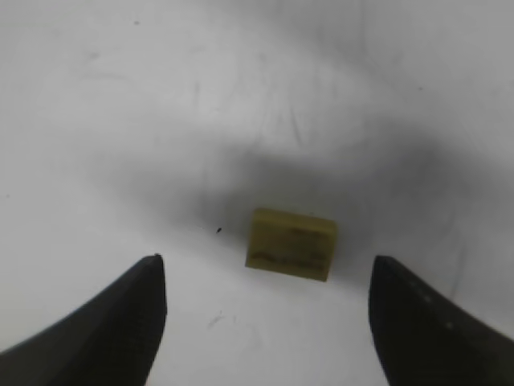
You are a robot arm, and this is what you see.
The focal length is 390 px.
to point at the eraser how must the gripper move in left right and up down
In inches, please.
right: 0.4 in, up: 0.1 in
Looking down the gripper's axis, how far ahead of the tips is the eraser, in inches?
roughly 1.1 in
